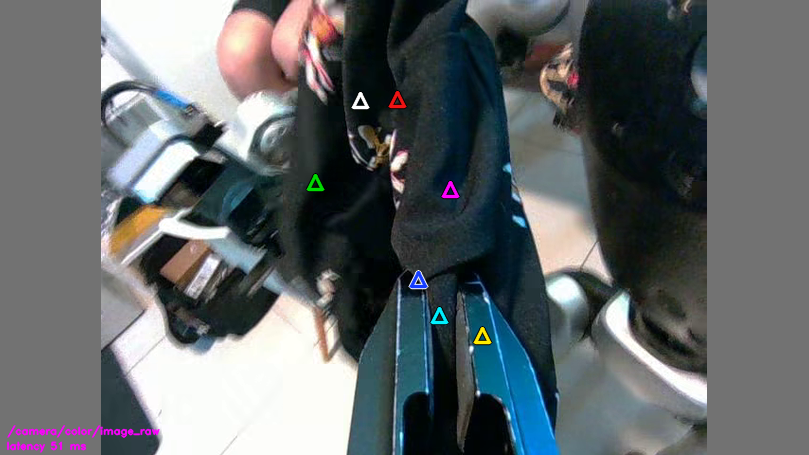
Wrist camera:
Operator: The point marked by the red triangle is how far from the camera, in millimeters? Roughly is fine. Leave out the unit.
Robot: 132
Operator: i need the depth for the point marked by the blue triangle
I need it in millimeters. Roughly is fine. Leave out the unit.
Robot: 96
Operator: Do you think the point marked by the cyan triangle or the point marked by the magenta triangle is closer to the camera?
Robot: point marked by the cyan triangle
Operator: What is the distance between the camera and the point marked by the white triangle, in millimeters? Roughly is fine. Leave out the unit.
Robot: 163
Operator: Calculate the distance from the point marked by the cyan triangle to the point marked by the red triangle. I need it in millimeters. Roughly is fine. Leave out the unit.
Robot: 80
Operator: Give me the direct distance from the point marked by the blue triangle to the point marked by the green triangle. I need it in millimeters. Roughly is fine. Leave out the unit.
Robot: 115
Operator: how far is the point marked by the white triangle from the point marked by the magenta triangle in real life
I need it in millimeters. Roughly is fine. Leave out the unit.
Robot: 77
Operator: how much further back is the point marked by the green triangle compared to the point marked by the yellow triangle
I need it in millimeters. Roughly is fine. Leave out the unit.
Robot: 119
